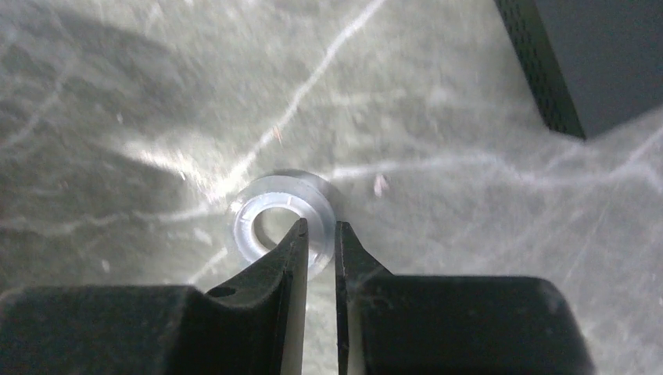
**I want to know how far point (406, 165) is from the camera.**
Roughly 14.4 centimetres

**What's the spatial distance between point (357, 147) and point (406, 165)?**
Roughly 2.2 centimetres

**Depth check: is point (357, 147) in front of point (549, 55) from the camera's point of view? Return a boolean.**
False

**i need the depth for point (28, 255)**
Roughly 16.7 centimetres

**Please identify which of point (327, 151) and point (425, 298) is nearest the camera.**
Point (425, 298)

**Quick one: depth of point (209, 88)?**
Roughly 13.7 centimetres

